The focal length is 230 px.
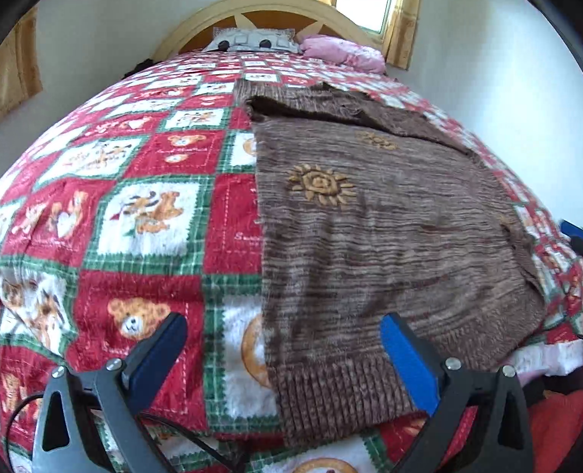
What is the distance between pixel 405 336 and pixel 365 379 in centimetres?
3.5

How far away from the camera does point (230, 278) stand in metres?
0.121

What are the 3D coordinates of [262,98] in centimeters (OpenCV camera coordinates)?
(-3.4, -17.3, 25.2)

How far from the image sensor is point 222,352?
100 mm

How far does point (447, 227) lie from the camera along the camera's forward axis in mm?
180

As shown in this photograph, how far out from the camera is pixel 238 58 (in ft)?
2.633

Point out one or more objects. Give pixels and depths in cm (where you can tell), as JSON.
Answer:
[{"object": "curved wooden headboard", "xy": [259, 19]}, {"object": "brown knitted sweater", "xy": [384, 232], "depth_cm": 16.0}, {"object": "grey pillow", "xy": [250, 38]}, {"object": "pink pillow", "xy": [342, 52], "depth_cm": 113.4}]

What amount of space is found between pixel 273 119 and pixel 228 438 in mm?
306

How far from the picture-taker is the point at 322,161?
205 mm

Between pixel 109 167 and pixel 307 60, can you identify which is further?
pixel 307 60

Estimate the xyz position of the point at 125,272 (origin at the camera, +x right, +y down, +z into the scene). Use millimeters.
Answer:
(-98, 20, 111)

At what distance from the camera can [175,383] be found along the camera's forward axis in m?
0.084

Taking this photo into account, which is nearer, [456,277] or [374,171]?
[456,277]

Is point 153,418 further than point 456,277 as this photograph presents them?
No

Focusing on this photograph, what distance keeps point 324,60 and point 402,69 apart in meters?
0.983

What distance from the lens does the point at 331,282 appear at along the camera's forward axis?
0.126 metres

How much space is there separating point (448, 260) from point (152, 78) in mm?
795

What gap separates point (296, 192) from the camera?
0.168 meters
